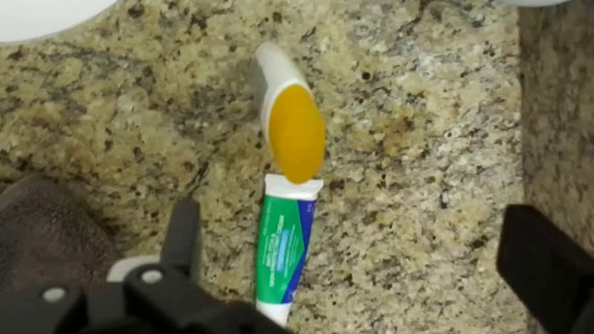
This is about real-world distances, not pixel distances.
Q: From point (399, 287), how far is point (401, 206)? Roughly is fine.
A: About 7 centimetres
Q: From point (204, 80), how far is point (195, 43)? Roughly is fine.
A: About 2 centimetres
Q: From point (395, 309), how far is point (513, 226)? Roughly is fine.
A: About 29 centimetres
